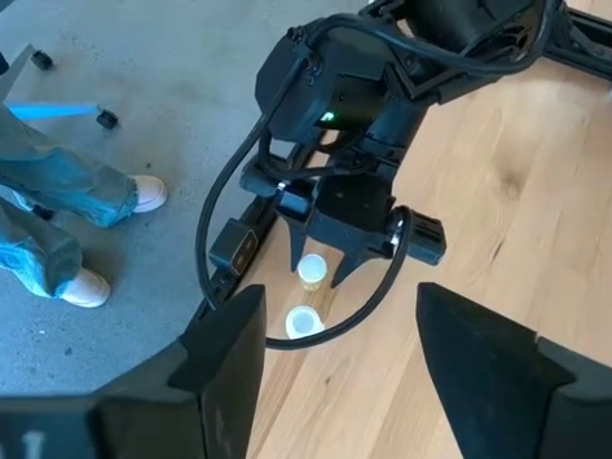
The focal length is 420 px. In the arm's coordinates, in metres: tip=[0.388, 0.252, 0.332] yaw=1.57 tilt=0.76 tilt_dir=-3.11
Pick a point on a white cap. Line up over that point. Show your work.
White cap: at (304, 323)
Spot straight below the gripper: (320, 375)
Error right in the picture: about -0.015 m
Error up in the picture: about 0.041 m
Picture right, in the arm's axes = (cos(yaw), sin(yaw)) = (cos(1.57), sin(1.57)) = (0.001, 1.000)
Picture up, in the arm's axes = (-sin(yaw), cos(yaw)) = (-1.000, 0.001)
Move = error right * picture right + error up * picture up = -0.015 * (0.001, 1.000) + 0.041 * (-1.000, 0.001) = (-0.041, -0.015) m
New position = tip + move = (0.388, 0.252) + (-0.041, -0.015) = (0.347, 0.237) m
Length of the move = sqrt((-0.041)^2 + (-0.015)^2) = 0.044 m
Already lined up (within 0.02 m)? 0.044 >= 0.02, so no
